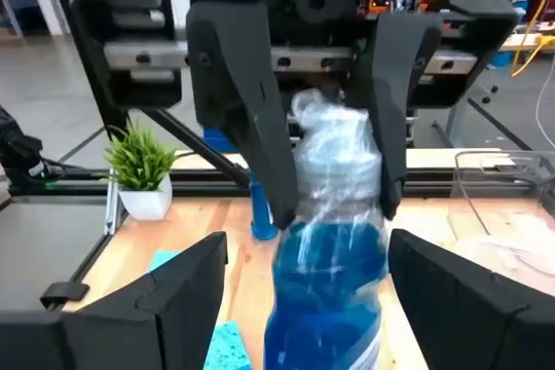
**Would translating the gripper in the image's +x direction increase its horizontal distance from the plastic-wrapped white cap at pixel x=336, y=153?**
no

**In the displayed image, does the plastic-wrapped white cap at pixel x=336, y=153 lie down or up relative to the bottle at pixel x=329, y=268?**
up

